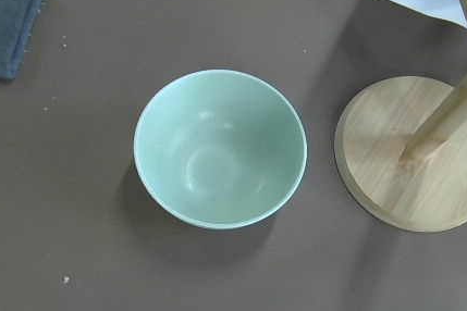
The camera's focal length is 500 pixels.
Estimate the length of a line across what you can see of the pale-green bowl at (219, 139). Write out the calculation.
True size: about 13.3 cm
Edge pixels: (134, 149), (306, 149)
Size in the image = 306 - 134 = 172 px
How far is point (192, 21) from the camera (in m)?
0.489
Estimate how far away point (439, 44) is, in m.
0.499
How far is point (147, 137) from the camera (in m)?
0.398
